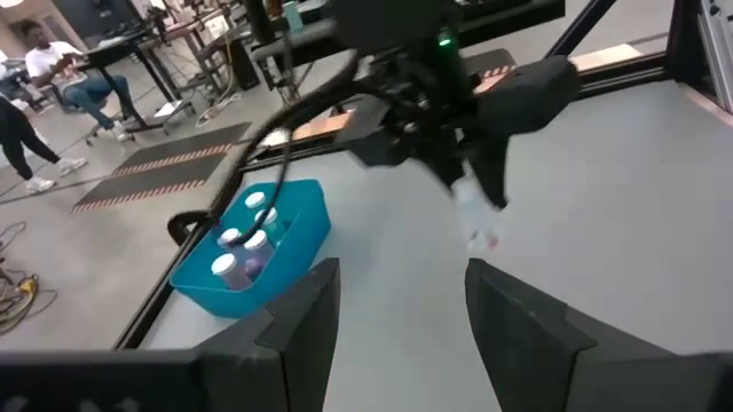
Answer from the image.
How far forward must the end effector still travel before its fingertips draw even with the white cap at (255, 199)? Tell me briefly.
Approximately 39.4 cm.
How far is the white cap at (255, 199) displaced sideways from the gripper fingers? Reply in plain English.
Roughly 17.1 cm to the left for the white cap at (255, 199).
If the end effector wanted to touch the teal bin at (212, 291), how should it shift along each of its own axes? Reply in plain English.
Roughly 18.1 cm to the left, 16.3 cm down and 24.7 cm forward.
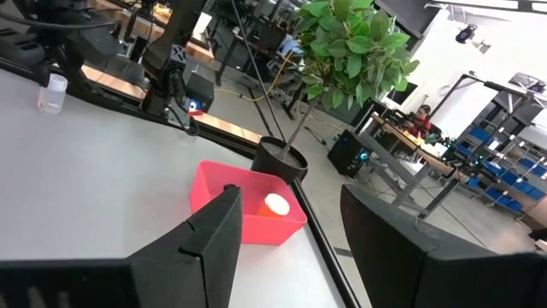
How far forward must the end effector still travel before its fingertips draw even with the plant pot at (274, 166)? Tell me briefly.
Approximately 40.9 cm.
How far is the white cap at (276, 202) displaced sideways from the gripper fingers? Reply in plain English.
Roughly 0.5 cm to the left for the white cap at (276, 202).
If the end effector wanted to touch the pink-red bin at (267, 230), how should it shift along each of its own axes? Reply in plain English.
Roughly 2.0 cm to the left, 21.7 cm down and 27.3 cm forward.
